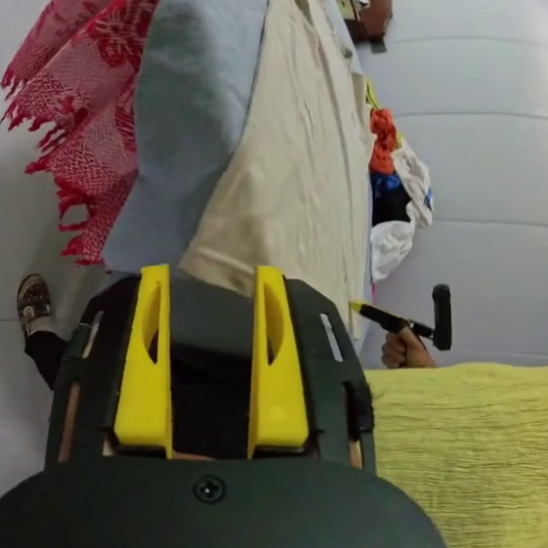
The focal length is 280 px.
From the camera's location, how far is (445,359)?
52.26 inches

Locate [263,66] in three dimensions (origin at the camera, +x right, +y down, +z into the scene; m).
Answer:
(0.000, -0.188, 0.213)

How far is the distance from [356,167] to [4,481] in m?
1.63

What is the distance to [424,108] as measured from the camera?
1399mm

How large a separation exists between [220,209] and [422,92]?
6.187ft

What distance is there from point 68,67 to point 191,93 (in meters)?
0.17

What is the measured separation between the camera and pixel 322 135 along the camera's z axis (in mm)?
462

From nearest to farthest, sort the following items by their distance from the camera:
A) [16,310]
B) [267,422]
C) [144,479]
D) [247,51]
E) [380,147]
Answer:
[144,479] < [267,422] < [247,51] < [16,310] < [380,147]

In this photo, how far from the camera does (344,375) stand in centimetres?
8.2

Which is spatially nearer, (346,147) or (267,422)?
(267,422)

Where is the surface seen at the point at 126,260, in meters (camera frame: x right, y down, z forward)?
(-0.150, -0.015, 0.254)

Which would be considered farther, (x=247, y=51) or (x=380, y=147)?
(x=380, y=147)

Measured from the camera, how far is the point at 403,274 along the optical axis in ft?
4.85

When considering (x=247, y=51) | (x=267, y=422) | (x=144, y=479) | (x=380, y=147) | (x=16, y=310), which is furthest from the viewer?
(x=380, y=147)

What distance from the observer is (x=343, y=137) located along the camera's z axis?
62.3 cm

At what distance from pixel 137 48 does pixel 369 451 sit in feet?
0.99

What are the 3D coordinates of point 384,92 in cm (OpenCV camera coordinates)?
(76.3, -113.2, 150.6)

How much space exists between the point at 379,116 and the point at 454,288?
0.94 m

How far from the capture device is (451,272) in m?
1.36

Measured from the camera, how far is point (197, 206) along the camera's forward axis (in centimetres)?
21.0

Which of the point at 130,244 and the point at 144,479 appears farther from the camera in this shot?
the point at 130,244

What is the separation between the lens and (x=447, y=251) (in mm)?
1372

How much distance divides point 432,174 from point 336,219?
4.113 feet
